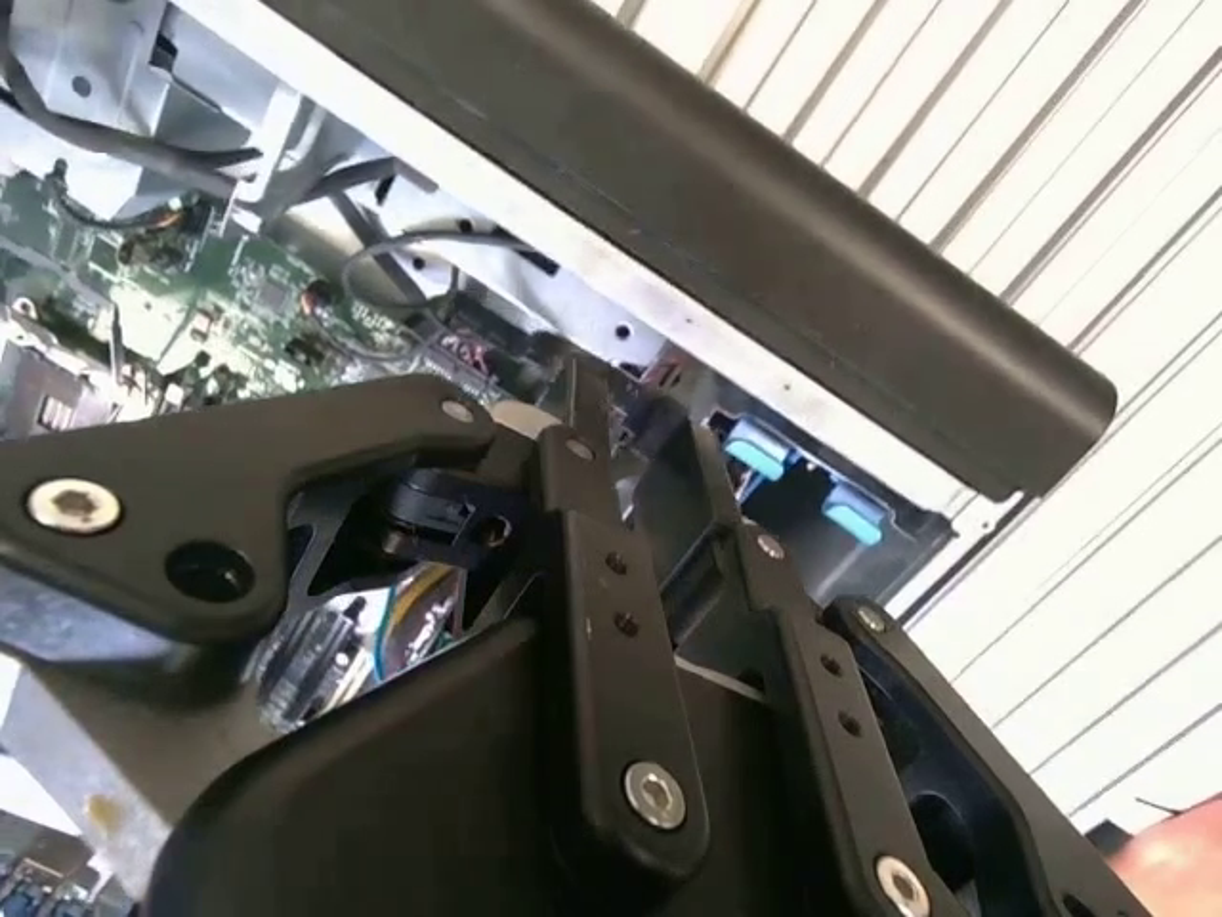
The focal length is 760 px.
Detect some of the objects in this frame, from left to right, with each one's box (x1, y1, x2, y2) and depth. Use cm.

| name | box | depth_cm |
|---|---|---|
| black cable | [0, 4, 260, 199] | 21.2 |
| green circuit board | [0, 176, 424, 397] | 34.7 |
| black cable | [46, 164, 185, 233] | 33.4 |
| black plastic bar | [267, 0, 1115, 499] | 16.1 |
| black cable | [292, 157, 395, 206] | 22.4 |
| black cable | [340, 229, 535, 313] | 24.4 |
| blue plastic latch | [726, 418, 789, 481] | 19.4 |
| blue plastic latch | [823, 483, 886, 546] | 19.7 |

